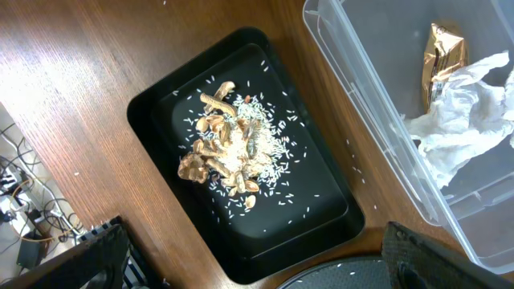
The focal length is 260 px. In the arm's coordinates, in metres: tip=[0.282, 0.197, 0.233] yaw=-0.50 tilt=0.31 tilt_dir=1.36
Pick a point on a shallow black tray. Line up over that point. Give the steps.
Shallow black tray: pixel (259, 243)
Spot straight below the gripper: (274, 141)
Gap right in the picture ≈ -0.017 m
Gap up in the picture ≈ -0.146 m
Picture right, in the arm's axes = (cos(yaw), sin(yaw)) = (cos(-0.50), sin(-0.50)) = (0.878, -0.479)
Picture up, in the arm's axes = (-sin(yaw), cos(yaw)) = (0.479, 0.878)
Move = gap right · picture right + gap up · picture up = -0.017 · (0.878, -0.479) + (-0.146) · (0.479, 0.878) = (-0.085, -0.120) m
New position = tip + move = (0.282, 0.197) + (-0.085, -0.120) = (0.197, 0.077) m
Distance to move = √((-0.085)² + (-0.120)²) = 0.147 m
Lined up before the move (within 0.02 m)? 0.147 ≥ 0.02, so no
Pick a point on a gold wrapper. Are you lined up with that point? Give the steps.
Gold wrapper: pixel (446, 45)
Spot straight below the gripper: (274, 141)
Gap right in the picture ≈ 0.177 m
Gap up in the picture ≈ 0.108 m
Picture right, in the arm's axes = (cos(yaw), sin(yaw)) = (cos(-0.50), sin(-0.50)) = (0.878, -0.479)
Picture up, in the arm's axes = (-sin(yaw), cos(yaw)) = (0.479, 0.878)
Move = gap right · picture right + gap up · picture up = 0.177 · (0.878, -0.479) + 0.108 · (0.479, 0.878) = (0.207, 0.010) m
New position = tip + move = (0.282, 0.197) + (0.207, 0.010) = (0.489, 0.207) m
Distance to move = √(0.207² + 0.010²) = 0.207 m
Lined up (within 0.02 m)? 0.207 ≥ 0.02, so no
